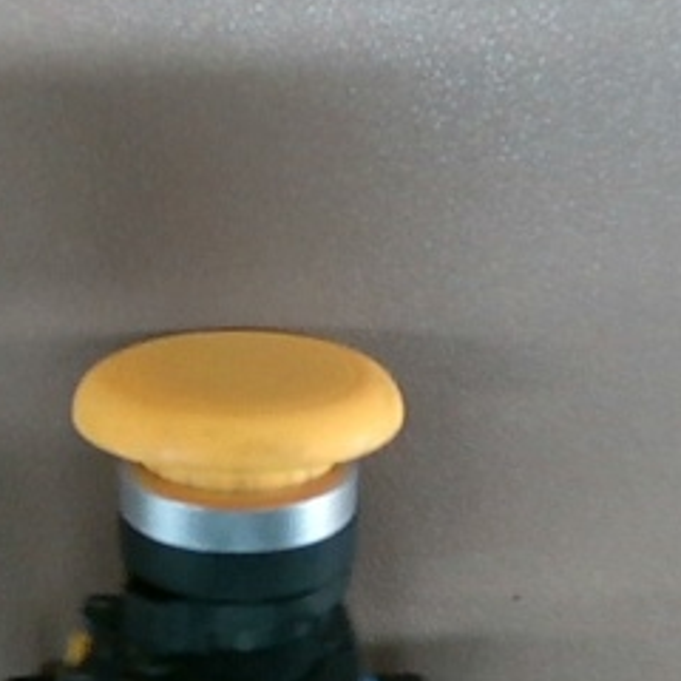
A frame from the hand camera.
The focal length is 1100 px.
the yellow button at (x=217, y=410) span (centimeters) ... 3.9
